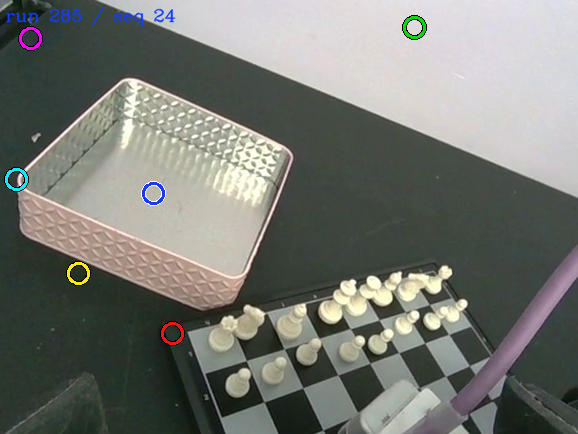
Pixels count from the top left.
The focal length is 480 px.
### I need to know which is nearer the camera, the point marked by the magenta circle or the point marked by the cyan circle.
The point marked by the cyan circle

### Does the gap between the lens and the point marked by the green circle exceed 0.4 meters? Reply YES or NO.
YES

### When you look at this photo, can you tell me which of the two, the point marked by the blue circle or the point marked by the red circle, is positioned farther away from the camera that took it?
The point marked by the blue circle

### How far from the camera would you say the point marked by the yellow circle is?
0.349 meters

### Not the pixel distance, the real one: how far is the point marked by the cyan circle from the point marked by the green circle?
0.488 meters

